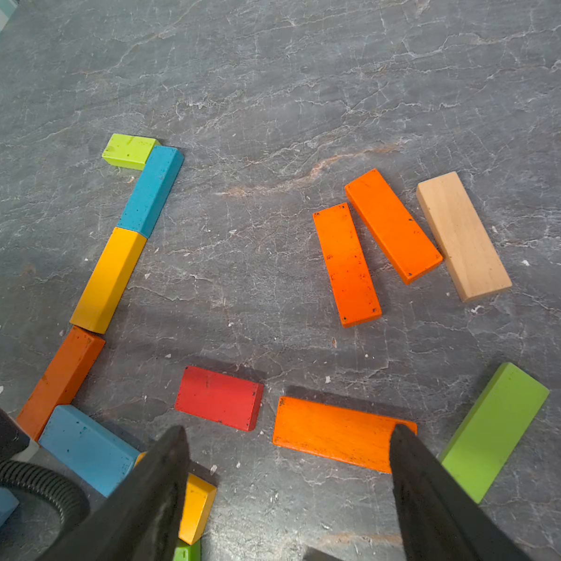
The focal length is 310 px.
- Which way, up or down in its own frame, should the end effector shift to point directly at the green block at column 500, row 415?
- down
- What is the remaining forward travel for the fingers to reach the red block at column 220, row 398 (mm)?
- 102 millimetres
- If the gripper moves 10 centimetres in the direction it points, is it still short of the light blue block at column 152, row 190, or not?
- yes
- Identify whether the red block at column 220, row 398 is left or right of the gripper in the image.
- left
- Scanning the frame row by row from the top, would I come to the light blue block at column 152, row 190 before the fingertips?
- yes
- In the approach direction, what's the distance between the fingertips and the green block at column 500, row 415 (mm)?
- 70 millimetres
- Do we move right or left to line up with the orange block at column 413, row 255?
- right
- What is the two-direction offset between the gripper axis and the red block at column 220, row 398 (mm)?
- 51 millimetres to the left, then 90 millimetres down
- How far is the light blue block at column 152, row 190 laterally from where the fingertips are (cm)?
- 13.8 centimetres to the left
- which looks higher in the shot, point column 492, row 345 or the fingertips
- point column 492, row 345
